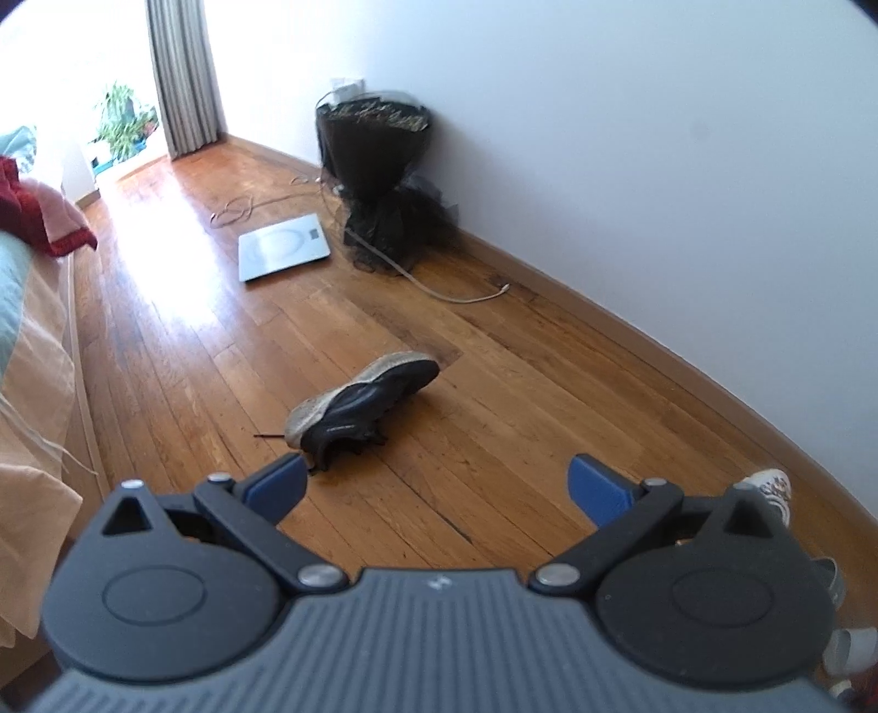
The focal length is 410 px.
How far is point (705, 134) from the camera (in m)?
0.41
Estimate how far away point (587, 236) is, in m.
0.67
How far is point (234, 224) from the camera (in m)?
1.07
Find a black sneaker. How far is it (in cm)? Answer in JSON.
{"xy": [339, 419], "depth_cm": 56.0}
